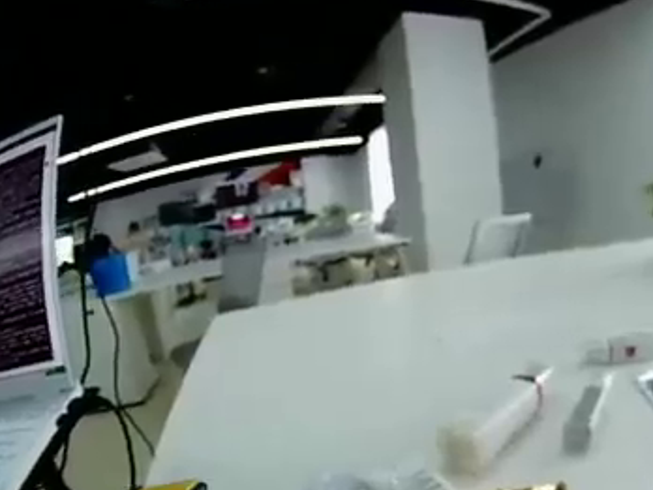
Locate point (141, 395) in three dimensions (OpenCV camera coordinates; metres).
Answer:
(-1.285, 0.909, 2.326)

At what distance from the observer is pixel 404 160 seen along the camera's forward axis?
117.05 inches

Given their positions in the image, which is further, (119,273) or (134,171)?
(134,171)

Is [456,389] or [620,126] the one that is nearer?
[456,389]

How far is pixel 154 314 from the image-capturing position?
2.81 meters

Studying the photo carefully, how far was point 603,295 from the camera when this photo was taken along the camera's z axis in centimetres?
68.0

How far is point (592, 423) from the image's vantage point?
0.850 feet

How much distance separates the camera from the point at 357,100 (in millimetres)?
4689

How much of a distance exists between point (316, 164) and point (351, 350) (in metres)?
5.06

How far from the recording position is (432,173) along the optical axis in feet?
9.11

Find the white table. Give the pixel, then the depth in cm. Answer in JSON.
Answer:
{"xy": [342, 398], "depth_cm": 47.3}

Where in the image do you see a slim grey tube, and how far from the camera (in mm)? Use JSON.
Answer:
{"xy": [588, 410], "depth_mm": 277}

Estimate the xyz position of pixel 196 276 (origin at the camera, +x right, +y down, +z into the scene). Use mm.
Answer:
(-844, 174, 2465)

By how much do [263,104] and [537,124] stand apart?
3294 millimetres

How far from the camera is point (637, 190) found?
6.890ft

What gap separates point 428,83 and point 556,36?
1.24 meters

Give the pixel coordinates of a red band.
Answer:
[543, 387]

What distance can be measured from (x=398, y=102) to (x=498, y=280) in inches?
90.81

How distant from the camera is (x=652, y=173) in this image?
1963mm

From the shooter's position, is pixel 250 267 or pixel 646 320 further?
pixel 250 267

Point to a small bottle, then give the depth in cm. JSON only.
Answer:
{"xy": [623, 352], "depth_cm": 38.5}
